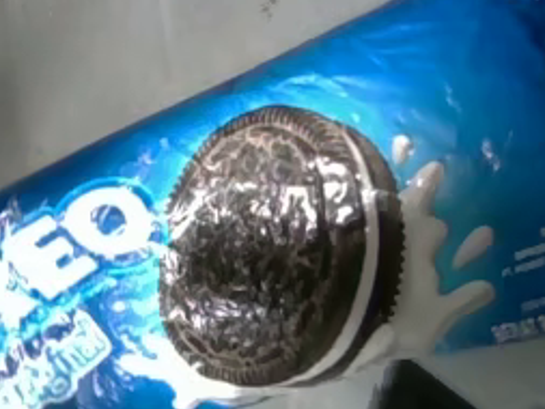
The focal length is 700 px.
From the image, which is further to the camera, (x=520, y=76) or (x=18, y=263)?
(x=18, y=263)

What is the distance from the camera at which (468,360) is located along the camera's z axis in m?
0.13

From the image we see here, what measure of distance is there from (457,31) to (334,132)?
0.02m

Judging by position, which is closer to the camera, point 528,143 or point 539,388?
point 528,143

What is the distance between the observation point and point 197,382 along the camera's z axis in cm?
12.5

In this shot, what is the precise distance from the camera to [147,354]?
12.6cm

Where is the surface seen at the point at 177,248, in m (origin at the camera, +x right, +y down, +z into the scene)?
(-0.016, 0.007, 0.119)

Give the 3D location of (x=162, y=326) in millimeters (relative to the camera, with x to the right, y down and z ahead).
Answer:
(-20, 21, 123)

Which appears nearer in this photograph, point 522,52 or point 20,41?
point 522,52

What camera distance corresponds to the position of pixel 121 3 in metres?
0.14

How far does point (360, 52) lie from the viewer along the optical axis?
0.360ft

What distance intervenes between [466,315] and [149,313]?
0.05 metres

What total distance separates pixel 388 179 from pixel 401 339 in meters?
0.02

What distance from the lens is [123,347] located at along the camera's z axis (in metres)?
0.13

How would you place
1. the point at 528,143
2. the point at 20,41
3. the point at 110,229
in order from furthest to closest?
the point at 20,41 > the point at 110,229 > the point at 528,143

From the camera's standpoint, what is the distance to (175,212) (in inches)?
4.67

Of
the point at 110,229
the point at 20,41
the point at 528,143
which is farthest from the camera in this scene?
the point at 20,41

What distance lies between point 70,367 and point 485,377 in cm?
7.5

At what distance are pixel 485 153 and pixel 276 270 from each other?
0.04 meters

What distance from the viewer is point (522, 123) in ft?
0.34

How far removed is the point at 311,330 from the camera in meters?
0.11

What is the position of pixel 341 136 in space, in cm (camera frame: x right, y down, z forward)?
(1.0, -1.0, 10.8)
